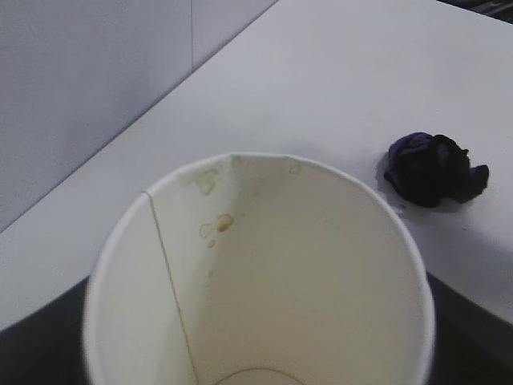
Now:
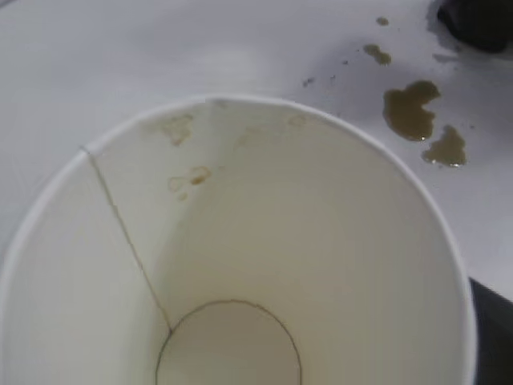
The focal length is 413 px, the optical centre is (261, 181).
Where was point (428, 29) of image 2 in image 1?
[378, 188]
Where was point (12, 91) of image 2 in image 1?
[54, 282]
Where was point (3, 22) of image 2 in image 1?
[40, 217]
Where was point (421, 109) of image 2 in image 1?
hidden
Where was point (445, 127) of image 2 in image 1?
hidden
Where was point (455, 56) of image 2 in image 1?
[401, 213]
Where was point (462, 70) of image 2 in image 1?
[408, 224]
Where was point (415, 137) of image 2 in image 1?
hidden
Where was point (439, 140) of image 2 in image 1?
hidden
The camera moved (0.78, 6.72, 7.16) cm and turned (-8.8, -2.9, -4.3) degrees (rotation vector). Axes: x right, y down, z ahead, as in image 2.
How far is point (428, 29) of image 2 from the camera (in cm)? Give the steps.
Match in image 1: (378, 188)
Lens distortion: small
Without the rotation = (378, 188) rotated by (8.8, 2.9, 4.3) degrees = (403, 134)
Parallax in y = 134 - 29 = 105 px
Pixels from centre = 134 - 181 = -47 px
Depth = (focal length * move down - pixels from centre * move ahead) / parallax = (413 * 6.72 - (-47) * 7.16) / 105 = (2775.36 - (-336.52)) / 105 = 3111.88 / 105 = 29.6 cm
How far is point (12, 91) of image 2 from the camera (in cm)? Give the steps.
Match in image 1: (54, 282)
Lens distortion: small
Without the rotation = (54, 282) rotated by (8.8, 2.9, 4.3) degrees = (79, 201)
Parallax in y = 201 - 91 = 110 px
Pixels from centre = 201 - 181 = 20 px
Depth = (focal length * move down - pixels from centre * move ahead) / parallax = (413 * 6.72 - 20 * 7.16) / 110 = (2775.36 - 143.2) / 110 = 2632.16 / 110 = 23.9 cm
